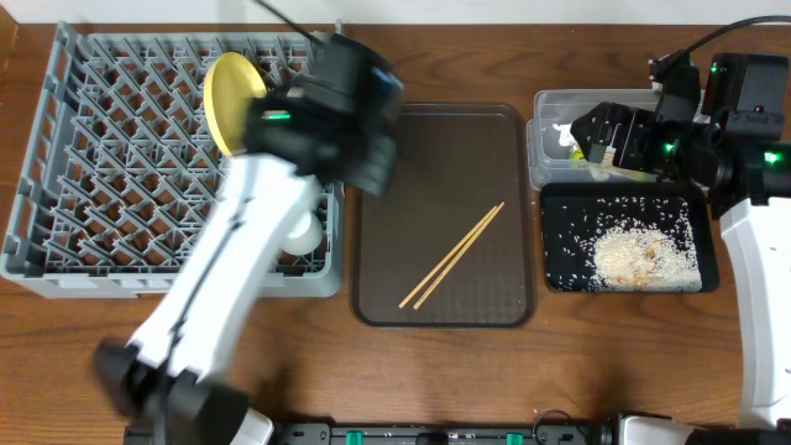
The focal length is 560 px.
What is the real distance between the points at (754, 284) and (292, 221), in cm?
37.3
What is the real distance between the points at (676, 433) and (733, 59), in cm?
35.8
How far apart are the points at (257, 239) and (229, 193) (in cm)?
4.5
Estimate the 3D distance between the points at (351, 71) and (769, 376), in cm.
40.9
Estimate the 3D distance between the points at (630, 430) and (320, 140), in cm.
49.5
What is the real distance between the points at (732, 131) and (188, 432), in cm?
51.8
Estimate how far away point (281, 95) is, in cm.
46.9
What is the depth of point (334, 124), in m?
0.455
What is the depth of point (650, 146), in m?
0.609
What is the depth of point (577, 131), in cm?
68.2
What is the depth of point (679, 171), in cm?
58.1
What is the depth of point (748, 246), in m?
0.454
